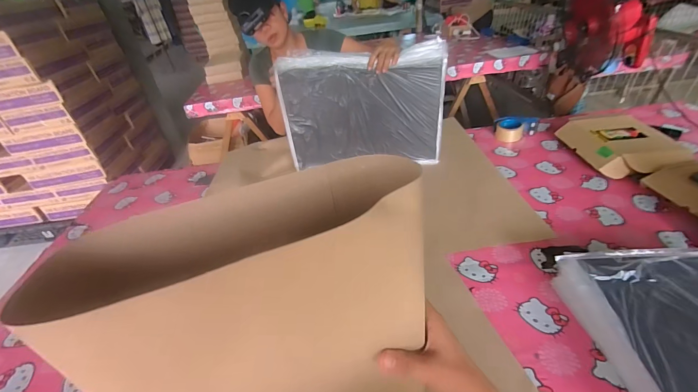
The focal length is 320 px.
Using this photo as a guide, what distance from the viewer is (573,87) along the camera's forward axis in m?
2.002

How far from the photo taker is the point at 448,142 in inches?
49.68

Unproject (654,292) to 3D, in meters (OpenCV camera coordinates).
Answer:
(0.589, 0.186, 0.620)

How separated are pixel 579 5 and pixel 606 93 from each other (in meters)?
0.623

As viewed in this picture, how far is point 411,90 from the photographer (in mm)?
1056

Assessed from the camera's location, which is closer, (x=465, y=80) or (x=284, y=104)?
(x=284, y=104)

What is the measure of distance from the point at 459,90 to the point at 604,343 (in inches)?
87.66

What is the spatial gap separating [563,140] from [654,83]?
111.9 cm

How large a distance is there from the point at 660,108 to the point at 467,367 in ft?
5.663

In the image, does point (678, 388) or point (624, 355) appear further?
point (624, 355)

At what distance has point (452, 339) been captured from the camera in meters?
0.349

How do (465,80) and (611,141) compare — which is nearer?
(611,141)

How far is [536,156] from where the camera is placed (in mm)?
1206

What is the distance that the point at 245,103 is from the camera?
2.280 meters

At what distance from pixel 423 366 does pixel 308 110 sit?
0.950 m

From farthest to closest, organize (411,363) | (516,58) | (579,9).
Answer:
1. (516,58)
2. (579,9)
3. (411,363)

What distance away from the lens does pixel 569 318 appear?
0.670 metres

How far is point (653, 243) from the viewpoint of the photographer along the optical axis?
807 mm

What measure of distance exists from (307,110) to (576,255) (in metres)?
0.878

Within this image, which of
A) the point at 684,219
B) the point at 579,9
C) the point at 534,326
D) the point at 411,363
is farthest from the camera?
the point at 579,9

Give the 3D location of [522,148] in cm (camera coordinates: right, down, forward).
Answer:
(68.1, -18.6, 126.4)

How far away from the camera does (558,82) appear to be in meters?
2.095

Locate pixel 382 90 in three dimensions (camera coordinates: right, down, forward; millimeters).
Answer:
(111, -346, 1059)
